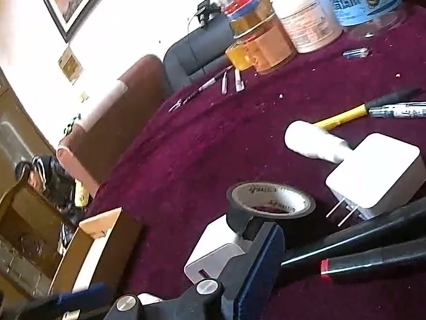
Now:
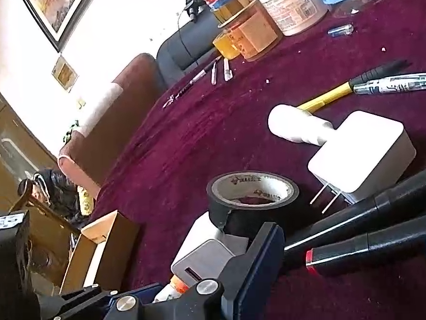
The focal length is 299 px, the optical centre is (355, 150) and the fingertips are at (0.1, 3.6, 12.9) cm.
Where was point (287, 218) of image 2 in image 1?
[304, 229]
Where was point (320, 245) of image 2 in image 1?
[335, 256]
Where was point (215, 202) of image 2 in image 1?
[235, 208]
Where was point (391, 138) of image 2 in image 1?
[408, 161]
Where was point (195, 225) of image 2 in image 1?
[209, 229]
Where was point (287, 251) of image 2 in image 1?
[302, 259]
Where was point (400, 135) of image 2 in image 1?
[415, 158]
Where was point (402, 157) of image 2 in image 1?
[415, 179]
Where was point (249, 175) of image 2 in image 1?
[266, 186]
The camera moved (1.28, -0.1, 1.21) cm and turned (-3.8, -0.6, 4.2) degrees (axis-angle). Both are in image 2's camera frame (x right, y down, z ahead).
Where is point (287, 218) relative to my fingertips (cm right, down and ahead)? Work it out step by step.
Same point in image 1: (304, 229)
Lens distortion: small
With the camera's turn undone = (304, 229) rotated by (3.8, 0.6, -4.2) degrees = (313, 211)
Shift in x = 313 - 287 = 26 px
Pixels from centre = 313 - 355 = -42 px
Depth = (focal length · move right - pixels from centre · move ahead) / shift = (299 · 1.28 - (-42) · 1.21) / 26 = (382.72 - (-50.82)) / 26 = 433.54 / 26 = 16.7 cm
Right of the camera ≈ -3.9 cm
Down from the camera ≈ 4.0 cm
Offset = (right, down, depth) - fingertips = (-3.9, 4.0, 16.7) - (0.1, 3.6, 12.9) = (-4.0, 0.4, 3.8) cm
Between the fingers? no
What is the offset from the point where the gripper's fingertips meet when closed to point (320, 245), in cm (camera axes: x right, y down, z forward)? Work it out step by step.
Same point in image 1: (335, 256)
Lens distortion: small
With the camera's turn undone = (335, 256) rotated by (3.8, 0.6, -4.2) degrees = (345, 235)
Shift in x = 345 - 320 = 25 px
Pixels from centre = 345 - 355 = -10 px
Depth = (focal length · move right - pixels from centre · move ahead) / shift = (299 · 1.28 - (-10) · 1.21) / 25 = (382.72 - (-12.1)) / 25 = 394.82 / 25 = 15.8 cm
Right of the camera ≈ -1.9 cm
Down from the camera ≈ 5.3 cm
Offset = (right, down, depth) - fingertips = (-1.9, 5.3, 15.8) - (0.1, 3.6, 12.9) = (-2.0, 1.7, 2.9) cm
Between the fingers? no
